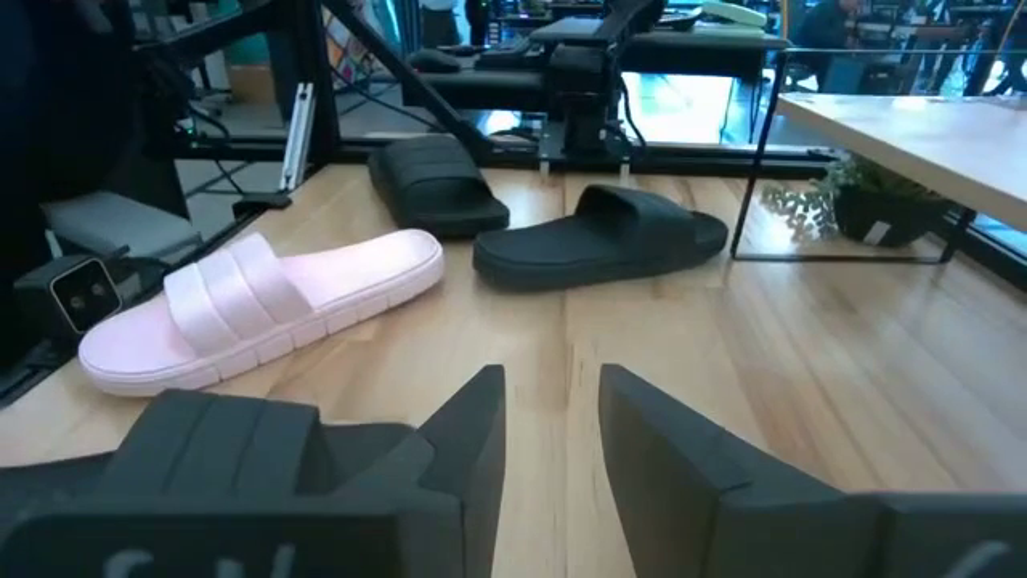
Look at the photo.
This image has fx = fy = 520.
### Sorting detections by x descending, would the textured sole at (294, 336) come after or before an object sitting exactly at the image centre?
after

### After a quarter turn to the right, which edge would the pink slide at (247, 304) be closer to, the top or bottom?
top

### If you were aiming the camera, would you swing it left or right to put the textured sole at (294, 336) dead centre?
left

